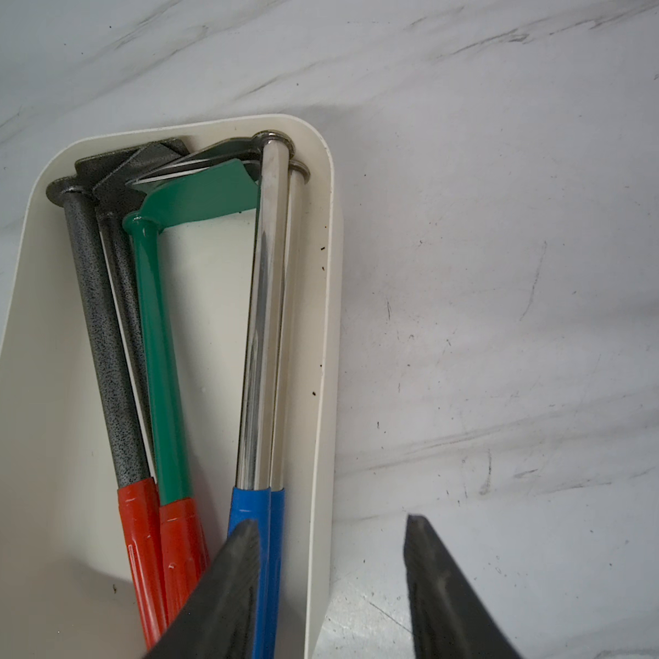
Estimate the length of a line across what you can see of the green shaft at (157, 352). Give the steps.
True size: about 22.5 cm
Opposite edges: (140, 216), (177, 500)
Size in the image = sqrt((177 - 140)^2 + (500 - 216)^2) = 286 px
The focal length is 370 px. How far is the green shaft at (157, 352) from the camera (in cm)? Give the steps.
Depth = focal length * true size / size in the image = 370 * 22.5 / 286 = 29.1 cm
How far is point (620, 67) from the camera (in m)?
0.308
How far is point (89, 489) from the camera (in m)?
0.322
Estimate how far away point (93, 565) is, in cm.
30.8
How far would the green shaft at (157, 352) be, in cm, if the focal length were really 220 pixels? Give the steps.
Depth = focal length * true size / size in the image = 220 * 22.5 / 286 = 17.3 cm
